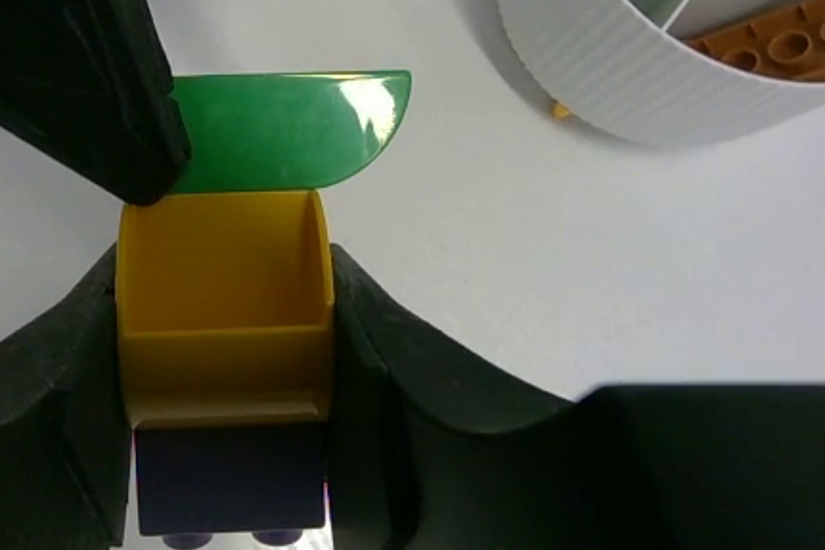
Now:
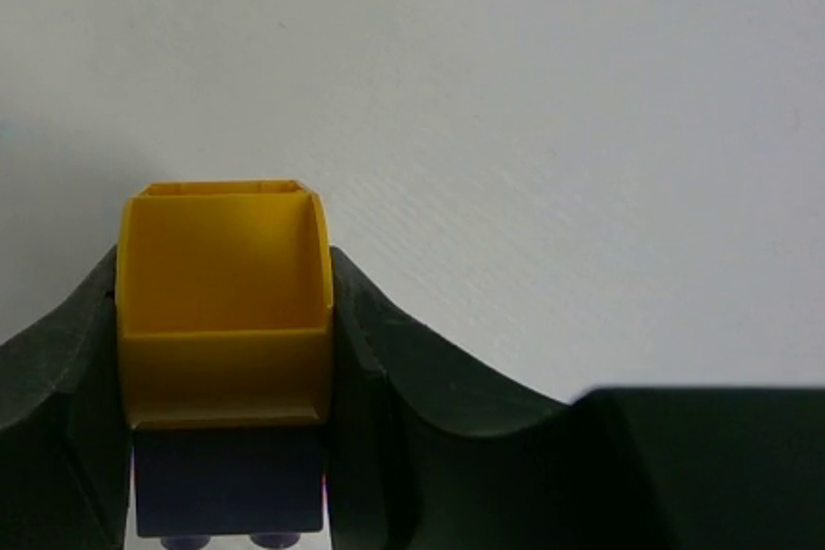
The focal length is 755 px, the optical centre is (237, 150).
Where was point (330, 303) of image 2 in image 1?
on the gripper
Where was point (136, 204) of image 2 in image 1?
moved
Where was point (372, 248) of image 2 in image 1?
hidden
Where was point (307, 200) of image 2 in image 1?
moved
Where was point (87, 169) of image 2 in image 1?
hidden
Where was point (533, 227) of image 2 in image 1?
hidden
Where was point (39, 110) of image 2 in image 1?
hidden
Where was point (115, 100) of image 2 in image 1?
hidden
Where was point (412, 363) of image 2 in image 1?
on the gripper
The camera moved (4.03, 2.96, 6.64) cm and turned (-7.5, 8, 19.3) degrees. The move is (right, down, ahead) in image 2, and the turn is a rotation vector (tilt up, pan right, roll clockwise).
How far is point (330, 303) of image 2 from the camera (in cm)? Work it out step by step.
Same point in image 1: it moves with the camera, so can't triangulate
Estimated depth ~ 11.4 cm
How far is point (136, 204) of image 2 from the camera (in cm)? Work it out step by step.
Same point in image 1: it moved, so can't triangulate
Estimated depth ~ 12.3 cm
